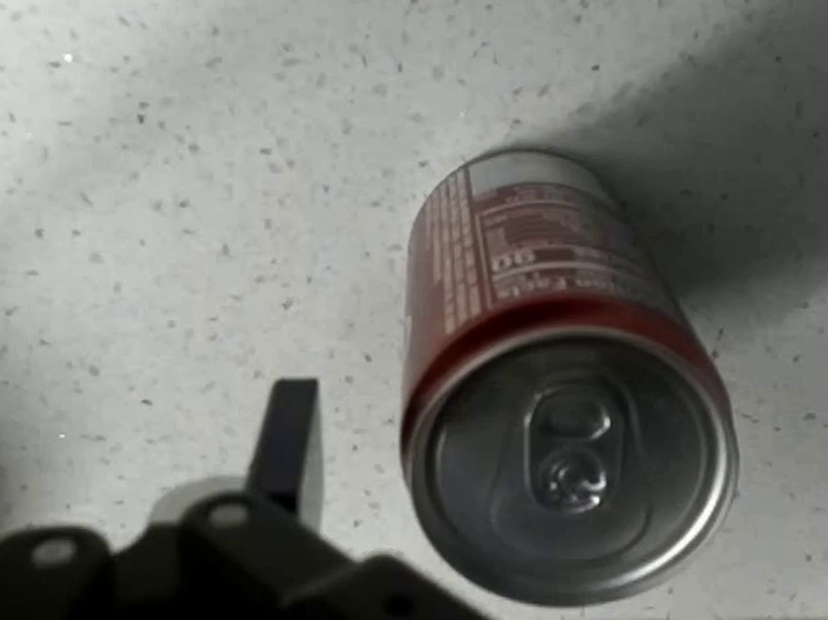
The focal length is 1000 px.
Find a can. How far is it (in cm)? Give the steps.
Pixel: (563, 425)
Opposite edges: (405, 377), (720, 377)
Size in the image = 720 - 405 = 315 px
Real size: about 5.0 cm
Distance = focal length * real size / size in the image = 1000 * 5.0 / 315 = 15.9 cm
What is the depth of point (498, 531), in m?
0.168
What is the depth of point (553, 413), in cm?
15.9
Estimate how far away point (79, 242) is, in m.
0.251
